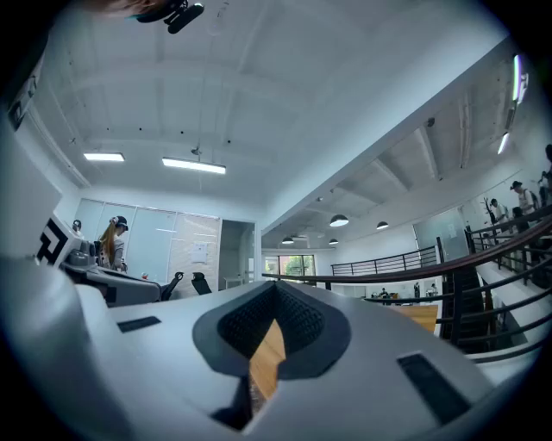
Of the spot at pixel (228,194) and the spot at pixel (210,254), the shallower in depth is the spot at pixel (210,254).
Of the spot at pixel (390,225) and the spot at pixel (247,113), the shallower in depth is the spot at pixel (247,113).
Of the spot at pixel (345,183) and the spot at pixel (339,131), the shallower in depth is the spot at pixel (339,131).
